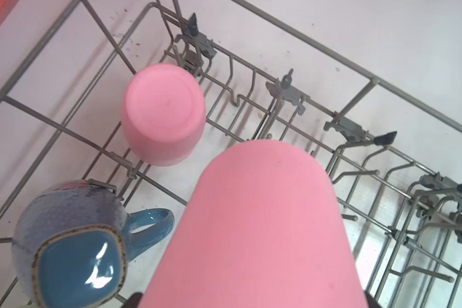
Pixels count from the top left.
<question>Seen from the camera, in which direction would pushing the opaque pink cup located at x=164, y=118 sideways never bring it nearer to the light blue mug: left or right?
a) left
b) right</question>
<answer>b)</answer>
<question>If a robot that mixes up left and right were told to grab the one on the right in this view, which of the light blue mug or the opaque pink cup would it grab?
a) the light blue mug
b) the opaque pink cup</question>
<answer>a)</answer>
